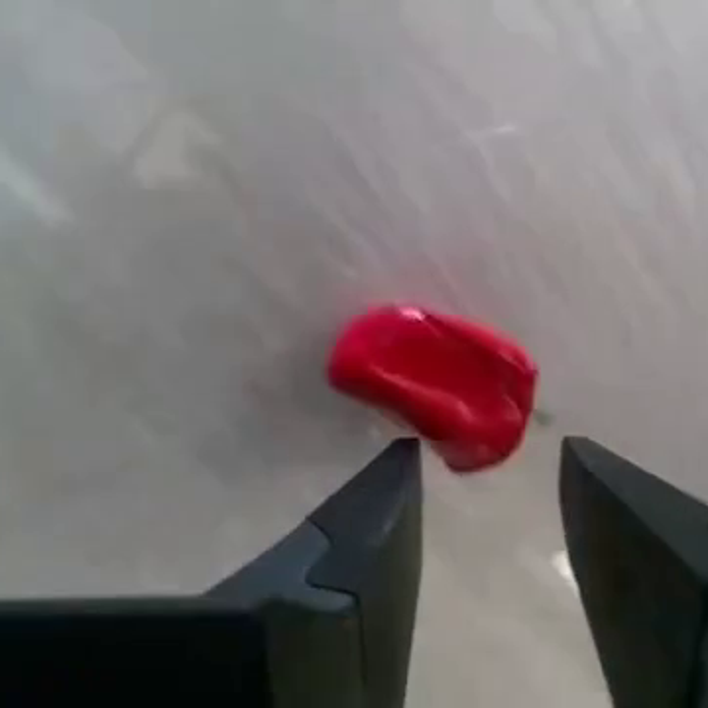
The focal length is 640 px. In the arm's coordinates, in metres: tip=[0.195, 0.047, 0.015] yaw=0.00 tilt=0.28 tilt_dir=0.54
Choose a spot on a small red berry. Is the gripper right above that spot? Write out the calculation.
Small red berry: at (435, 384)
Going straight down, the gripper lands at: (496, 452)
Gap right in the image ≈ -0.011 m
Gap up in the image ≈ 0.013 m
Image right, in the arm's axes = (cos(yaw), sin(yaw)) = (cos(0.00), sin(0.00)) = (1.000, 0.000)
Image up, in the arm's axes = (-sin(yaw), cos(yaw)) = (0.000, 1.000)
Move = gap right · image right + gap up · image up = -0.011 · (1.000, 0.000) + 0.013 · (0.000, 1.000) = (-0.011, 0.013) m
Target = tip + move = (0.195, 0.047) + (-0.011, 0.013) = (0.184, 0.060) m
Distance to move = √((-0.011)² + 0.013²) = 0.017 m
Lined up (within 0.02 m)? 0.017 < 0.02, so yes
